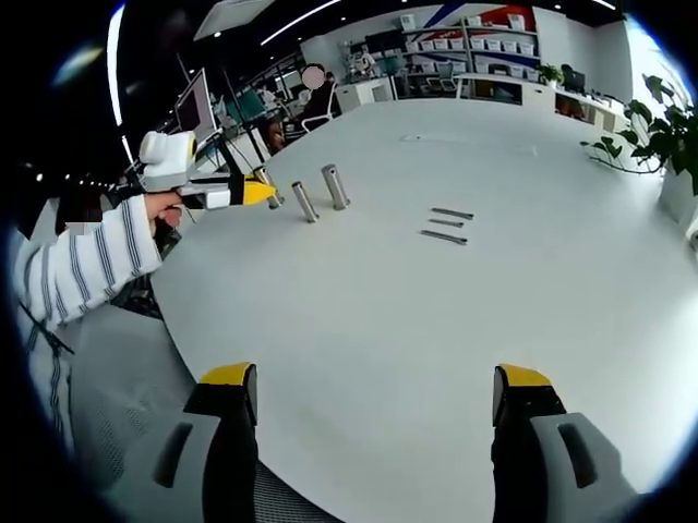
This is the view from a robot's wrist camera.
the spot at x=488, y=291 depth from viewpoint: 18 cm
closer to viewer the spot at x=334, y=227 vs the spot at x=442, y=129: the spot at x=334, y=227
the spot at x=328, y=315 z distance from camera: 21 cm
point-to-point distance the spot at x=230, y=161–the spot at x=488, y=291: 98 cm
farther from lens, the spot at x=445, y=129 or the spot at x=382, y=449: the spot at x=445, y=129
